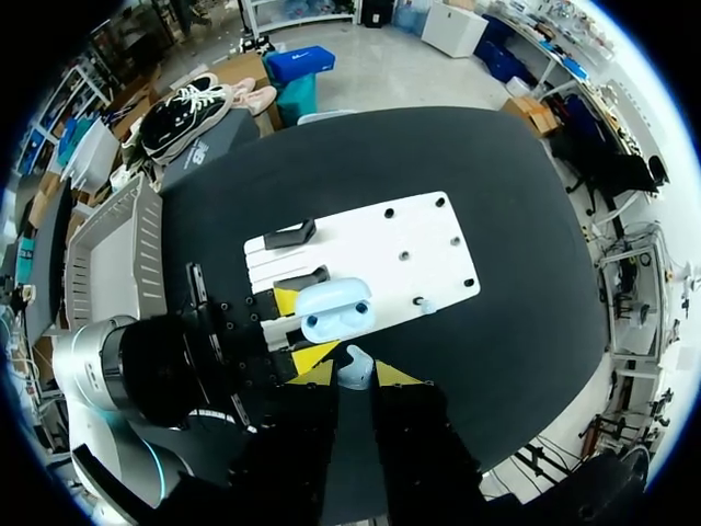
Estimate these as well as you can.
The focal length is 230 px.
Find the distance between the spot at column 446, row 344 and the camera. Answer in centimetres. About 29.1 cm.
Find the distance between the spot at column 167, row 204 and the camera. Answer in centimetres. About 30.1 cm.
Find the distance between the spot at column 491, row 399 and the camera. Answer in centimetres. About 28.6 cm.
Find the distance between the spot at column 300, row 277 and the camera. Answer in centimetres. About 26.3 cm.
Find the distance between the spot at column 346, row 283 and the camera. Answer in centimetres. About 13.7 cm.
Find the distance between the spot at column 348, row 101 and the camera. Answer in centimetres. About 121.9 cm.
